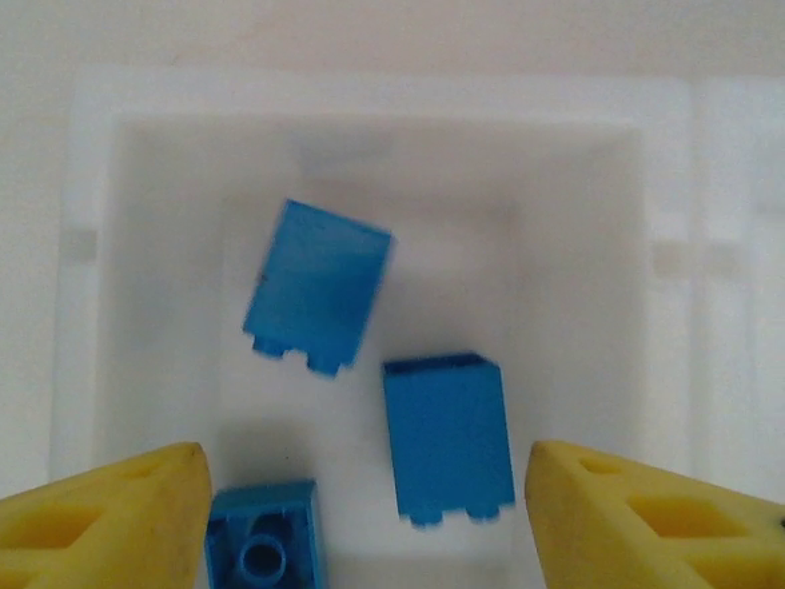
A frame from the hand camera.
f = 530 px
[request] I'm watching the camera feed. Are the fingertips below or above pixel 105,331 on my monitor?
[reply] below
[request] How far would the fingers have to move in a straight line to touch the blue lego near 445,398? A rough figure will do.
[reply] about 5 cm
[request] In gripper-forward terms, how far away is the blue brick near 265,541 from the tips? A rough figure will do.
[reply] about 3 cm
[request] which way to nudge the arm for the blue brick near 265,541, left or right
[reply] left
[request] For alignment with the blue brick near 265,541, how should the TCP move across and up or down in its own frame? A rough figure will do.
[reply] left: 3 cm, down: 6 cm
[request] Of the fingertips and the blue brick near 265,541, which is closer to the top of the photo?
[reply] the fingertips
